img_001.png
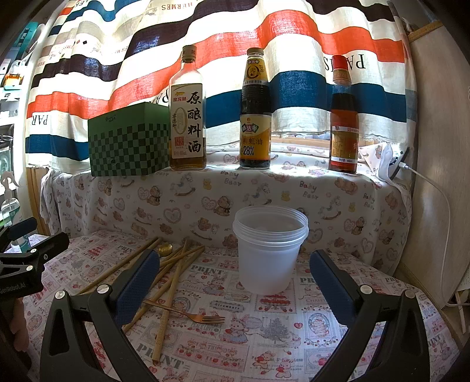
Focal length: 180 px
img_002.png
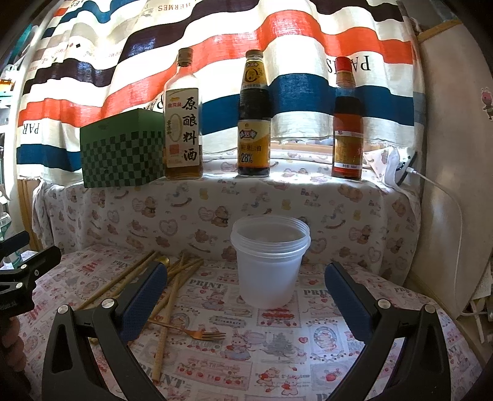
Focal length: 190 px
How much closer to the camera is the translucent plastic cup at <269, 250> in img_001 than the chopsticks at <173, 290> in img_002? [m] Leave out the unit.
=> 0.051
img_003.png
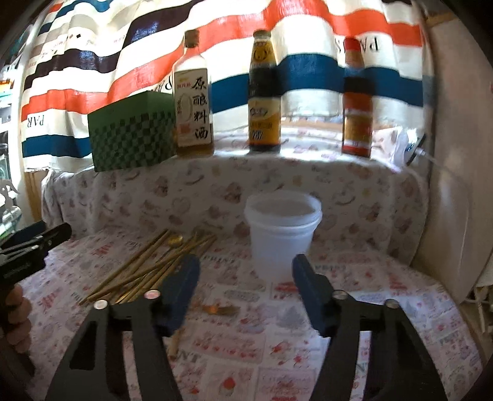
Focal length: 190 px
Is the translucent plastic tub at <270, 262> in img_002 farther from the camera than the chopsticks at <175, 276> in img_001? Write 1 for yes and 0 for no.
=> 0
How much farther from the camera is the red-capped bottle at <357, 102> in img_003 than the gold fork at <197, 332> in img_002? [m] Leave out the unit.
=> 0.085
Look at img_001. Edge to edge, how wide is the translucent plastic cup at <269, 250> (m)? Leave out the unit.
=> 0.075
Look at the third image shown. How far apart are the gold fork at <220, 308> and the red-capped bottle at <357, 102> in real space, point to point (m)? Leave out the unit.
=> 0.398
